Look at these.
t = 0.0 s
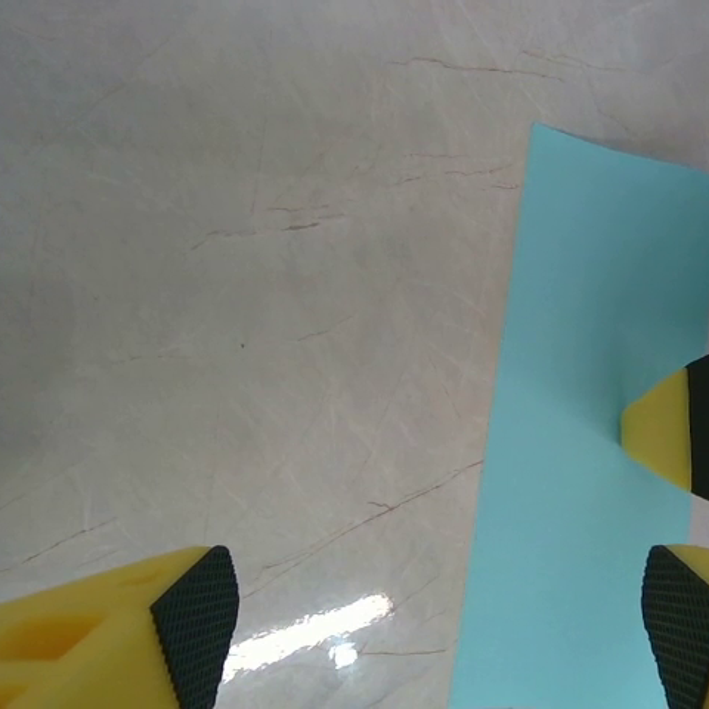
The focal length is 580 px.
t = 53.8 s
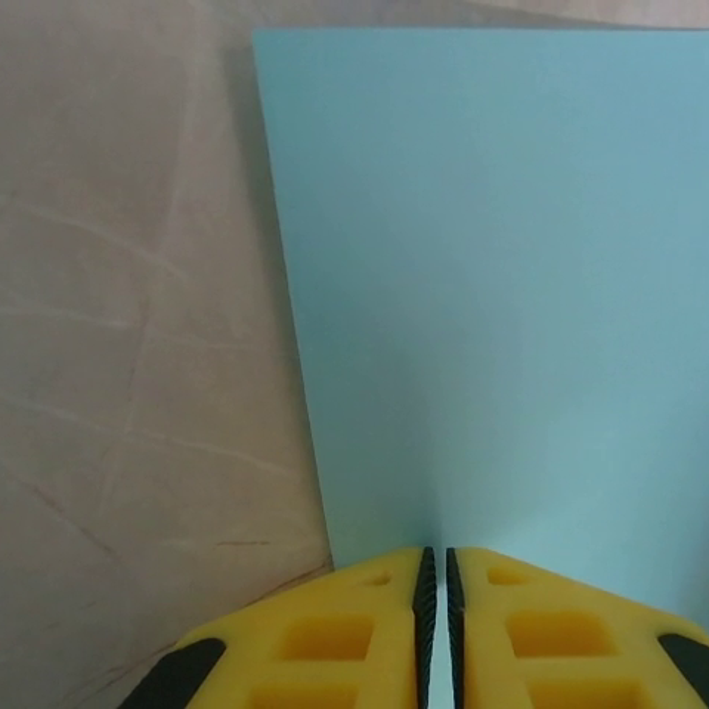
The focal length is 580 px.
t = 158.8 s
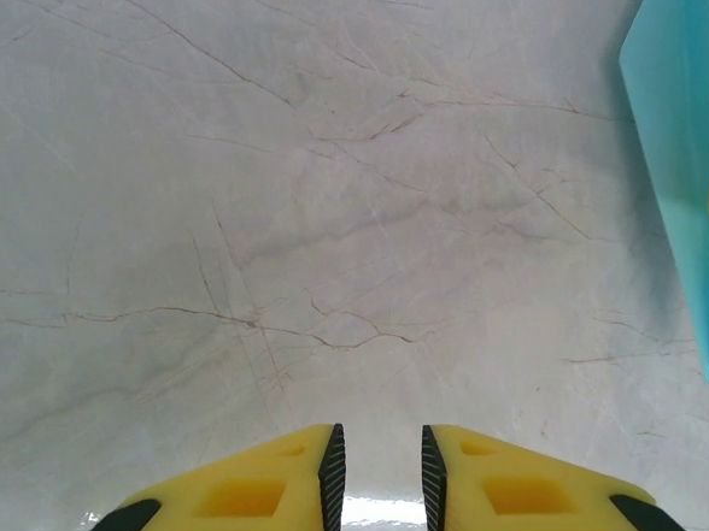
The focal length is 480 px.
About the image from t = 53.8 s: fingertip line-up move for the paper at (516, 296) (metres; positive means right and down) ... 0.012, -0.041
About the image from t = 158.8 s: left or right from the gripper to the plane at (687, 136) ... right
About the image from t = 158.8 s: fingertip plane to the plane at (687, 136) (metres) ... 0.141
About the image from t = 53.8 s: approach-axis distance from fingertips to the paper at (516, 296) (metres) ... 0.017
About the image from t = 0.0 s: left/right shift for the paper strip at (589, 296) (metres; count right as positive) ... 0.057
